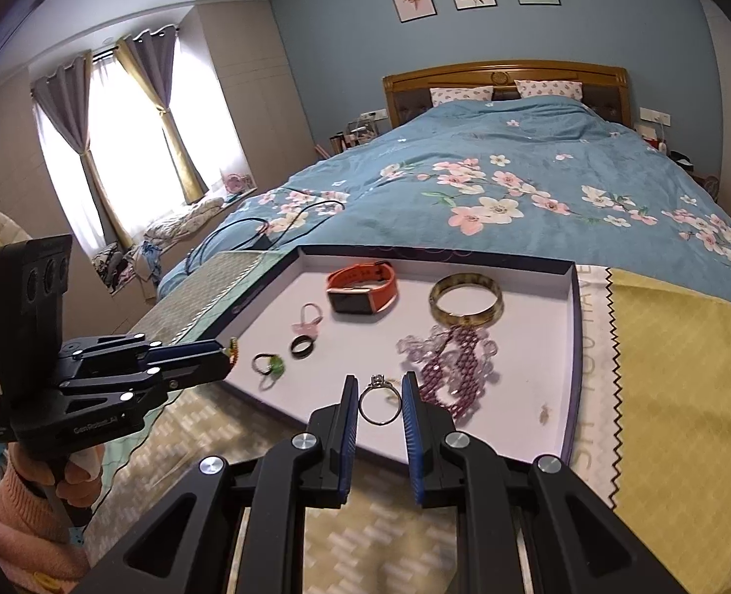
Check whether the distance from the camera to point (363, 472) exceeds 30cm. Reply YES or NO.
NO
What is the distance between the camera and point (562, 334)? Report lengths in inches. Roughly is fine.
The camera is 7in from point (562, 334).
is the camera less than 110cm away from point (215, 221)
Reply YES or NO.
NO
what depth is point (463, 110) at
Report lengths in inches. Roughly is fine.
It's 60in away.
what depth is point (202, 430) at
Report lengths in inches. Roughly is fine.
The depth is 8in.
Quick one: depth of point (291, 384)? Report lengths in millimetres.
Around 223mm.
